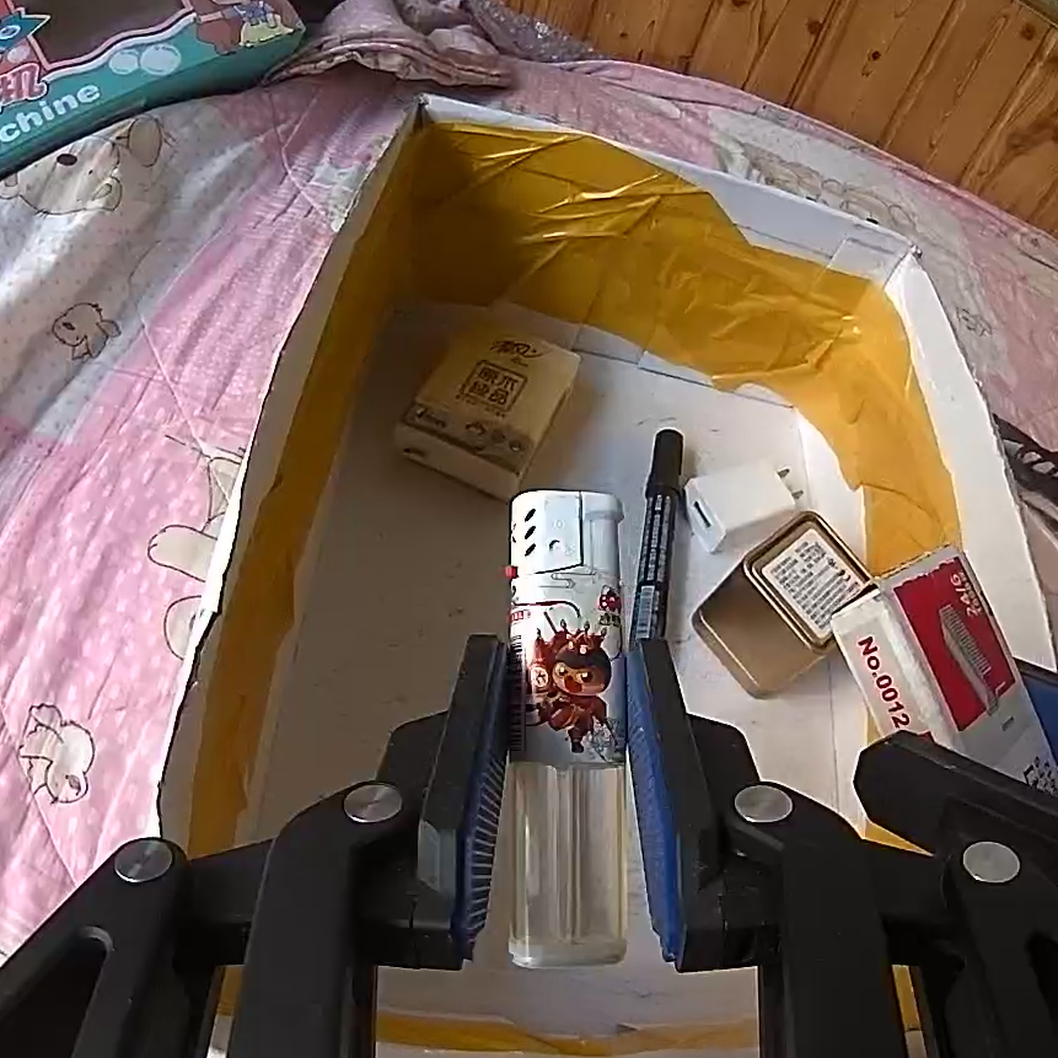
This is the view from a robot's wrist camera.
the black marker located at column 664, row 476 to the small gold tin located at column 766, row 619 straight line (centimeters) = 8.8
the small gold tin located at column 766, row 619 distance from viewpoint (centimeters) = 26.5
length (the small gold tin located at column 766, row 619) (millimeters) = 67
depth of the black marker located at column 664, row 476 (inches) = 13.0
